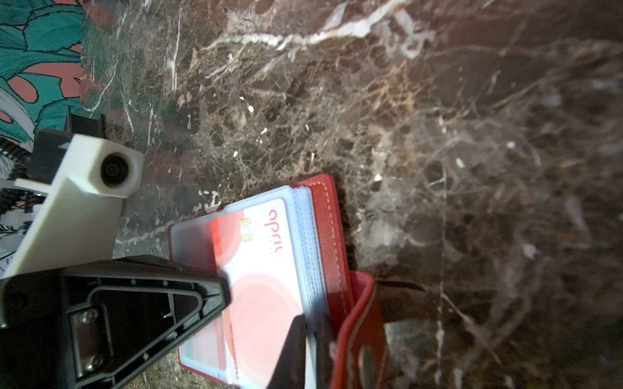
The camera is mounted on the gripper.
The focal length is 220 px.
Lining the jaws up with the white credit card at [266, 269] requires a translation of twenty millimetres left and ten millimetres up.
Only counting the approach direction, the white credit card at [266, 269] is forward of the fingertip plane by twenty-one millimetres.
